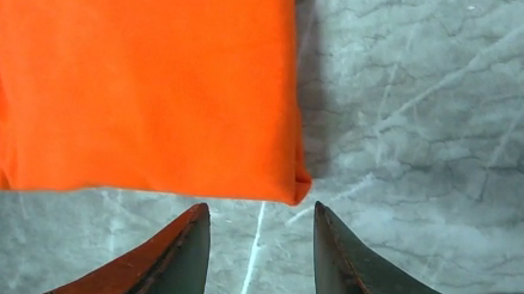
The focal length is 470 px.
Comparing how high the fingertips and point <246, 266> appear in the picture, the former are higher.
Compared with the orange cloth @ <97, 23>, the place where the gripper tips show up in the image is lower.
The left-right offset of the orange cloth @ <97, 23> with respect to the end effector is 6.4 cm left.
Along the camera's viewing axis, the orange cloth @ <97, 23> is 18.0 cm out.
